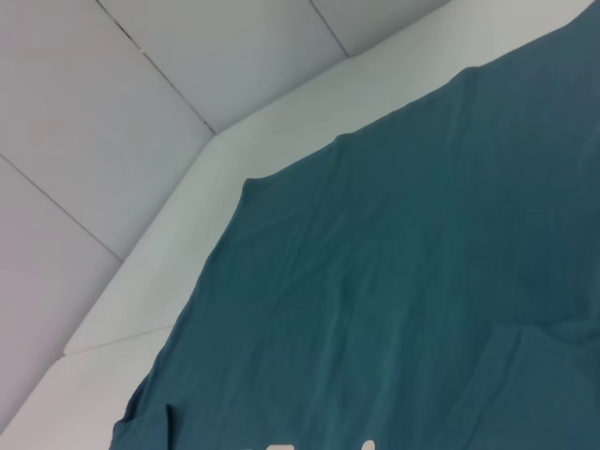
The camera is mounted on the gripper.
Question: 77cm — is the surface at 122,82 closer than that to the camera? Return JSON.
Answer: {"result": false}

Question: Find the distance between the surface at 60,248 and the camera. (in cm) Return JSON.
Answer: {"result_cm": 100.1}

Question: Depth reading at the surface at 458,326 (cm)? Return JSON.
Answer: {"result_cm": 39.2}

